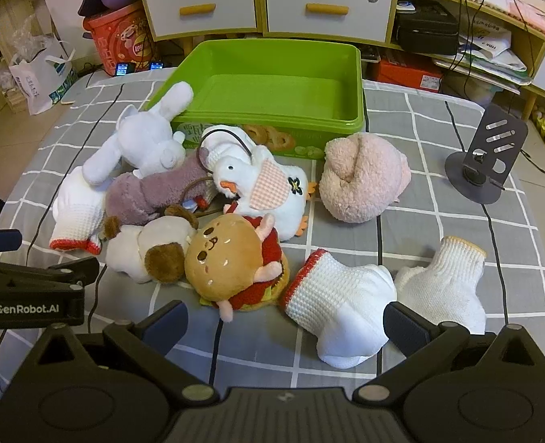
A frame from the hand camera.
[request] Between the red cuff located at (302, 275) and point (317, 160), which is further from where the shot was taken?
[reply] point (317, 160)
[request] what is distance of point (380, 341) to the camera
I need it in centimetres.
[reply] ~19.6 cm
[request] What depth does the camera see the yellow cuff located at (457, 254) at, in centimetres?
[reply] ~22.6 cm
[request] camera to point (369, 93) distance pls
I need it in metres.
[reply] ~0.419 m
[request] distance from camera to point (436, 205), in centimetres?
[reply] ~30.5 cm
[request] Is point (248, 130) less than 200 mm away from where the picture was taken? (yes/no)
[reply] no
